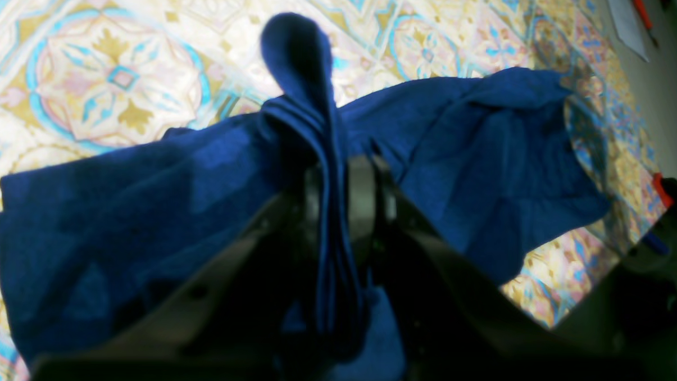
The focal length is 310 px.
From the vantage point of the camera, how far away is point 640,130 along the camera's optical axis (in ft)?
1.646

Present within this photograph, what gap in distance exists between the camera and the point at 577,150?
38.8cm

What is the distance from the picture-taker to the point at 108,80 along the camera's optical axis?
6.83 inches

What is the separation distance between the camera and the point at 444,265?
7.0 centimetres

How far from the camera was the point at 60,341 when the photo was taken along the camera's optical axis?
126 millimetres

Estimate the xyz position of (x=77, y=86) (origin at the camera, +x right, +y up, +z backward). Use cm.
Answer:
(-13.9, 5.6, -16.6)

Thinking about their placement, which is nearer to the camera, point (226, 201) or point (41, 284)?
point (41, 284)

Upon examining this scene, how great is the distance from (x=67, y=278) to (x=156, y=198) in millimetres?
47

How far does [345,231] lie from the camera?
98 millimetres

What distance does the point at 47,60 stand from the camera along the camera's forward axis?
16.3cm

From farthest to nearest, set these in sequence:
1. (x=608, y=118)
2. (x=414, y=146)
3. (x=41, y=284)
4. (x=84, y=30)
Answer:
(x=608, y=118)
(x=414, y=146)
(x=84, y=30)
(x=41, y=284)

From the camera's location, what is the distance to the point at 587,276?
334mm

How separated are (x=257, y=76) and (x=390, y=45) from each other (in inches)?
5.16

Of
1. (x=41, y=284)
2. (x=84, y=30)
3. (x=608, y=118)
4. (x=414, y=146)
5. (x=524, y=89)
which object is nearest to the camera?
(x=41, y=284)

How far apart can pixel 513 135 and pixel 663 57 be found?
67.5 centimetres

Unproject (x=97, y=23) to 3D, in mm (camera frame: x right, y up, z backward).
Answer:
(-137, 95, -178)

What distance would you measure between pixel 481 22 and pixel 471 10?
0.018 metres

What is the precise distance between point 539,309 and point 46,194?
368mm

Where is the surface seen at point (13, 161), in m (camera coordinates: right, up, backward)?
(-0.155, 0.014, -0.148)

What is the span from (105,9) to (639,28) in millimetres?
907

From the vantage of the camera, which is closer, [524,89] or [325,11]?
[325,11]

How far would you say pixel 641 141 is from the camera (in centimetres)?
49.5

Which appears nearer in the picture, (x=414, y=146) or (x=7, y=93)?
(x=7, y=93)
